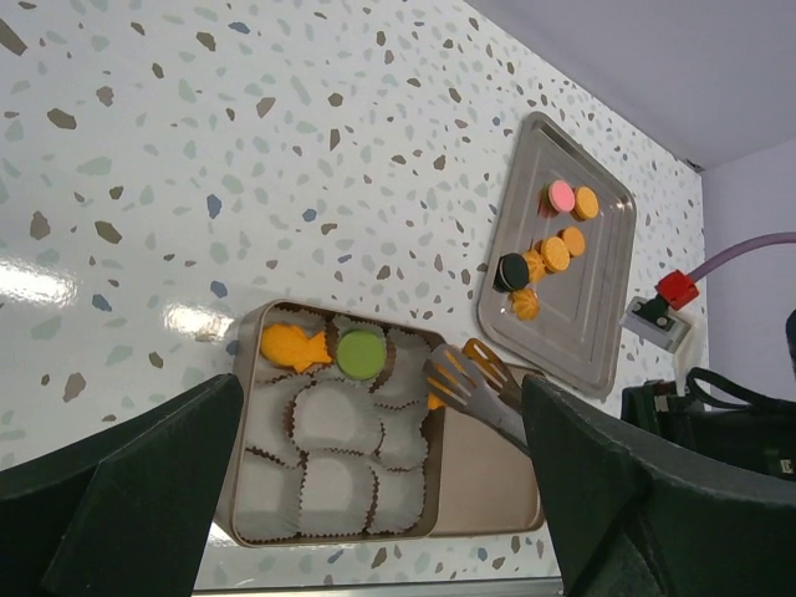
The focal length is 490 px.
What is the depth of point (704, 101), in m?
0.802
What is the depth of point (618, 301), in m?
0.713
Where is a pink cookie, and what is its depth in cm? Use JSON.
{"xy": [560, 192], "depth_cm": 66.5}
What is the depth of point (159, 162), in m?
0.400
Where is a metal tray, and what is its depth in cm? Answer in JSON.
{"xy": [570, 341], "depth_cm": 64.9}
